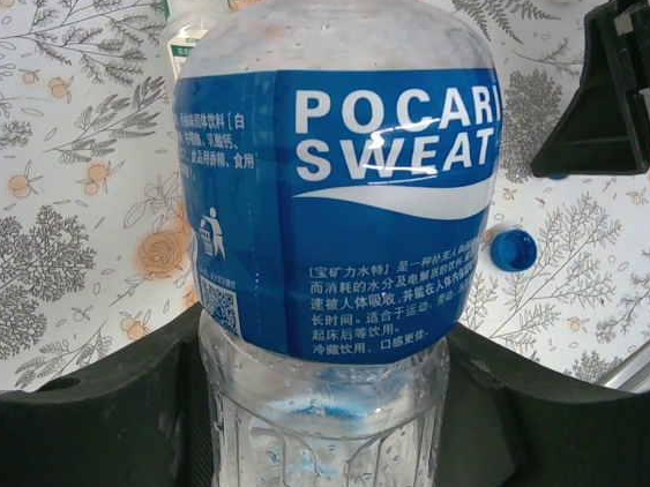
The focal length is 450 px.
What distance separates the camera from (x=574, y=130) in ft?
0.992

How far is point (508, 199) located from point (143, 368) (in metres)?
0.319

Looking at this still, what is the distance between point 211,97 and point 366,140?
2.5cm

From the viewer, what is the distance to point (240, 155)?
0.067 metres

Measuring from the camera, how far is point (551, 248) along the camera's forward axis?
1.140 feet

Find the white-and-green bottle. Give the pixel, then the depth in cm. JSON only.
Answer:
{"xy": [188, 13], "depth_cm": 27.0}

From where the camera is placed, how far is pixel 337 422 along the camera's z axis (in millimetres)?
84

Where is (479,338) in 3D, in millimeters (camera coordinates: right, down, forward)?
(35, 21, 102)

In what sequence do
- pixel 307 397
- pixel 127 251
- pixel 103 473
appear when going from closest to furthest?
pixel 103 473, pixel 307 397, pixel 127 251

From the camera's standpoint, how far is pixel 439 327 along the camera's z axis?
0.275 ft

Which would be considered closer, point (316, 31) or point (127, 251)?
point (316, 31)

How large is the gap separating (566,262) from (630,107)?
5.14 inches

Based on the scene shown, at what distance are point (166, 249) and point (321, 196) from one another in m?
0.252

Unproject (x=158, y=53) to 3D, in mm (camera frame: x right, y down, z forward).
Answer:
(-115, -131, 308)

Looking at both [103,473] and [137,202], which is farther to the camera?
[137,202]

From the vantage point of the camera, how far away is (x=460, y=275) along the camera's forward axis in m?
0.083

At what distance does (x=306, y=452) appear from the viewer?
0.088m

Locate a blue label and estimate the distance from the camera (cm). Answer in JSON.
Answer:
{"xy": [333, 196], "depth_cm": 6.6}

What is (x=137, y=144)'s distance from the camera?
11.79 inches
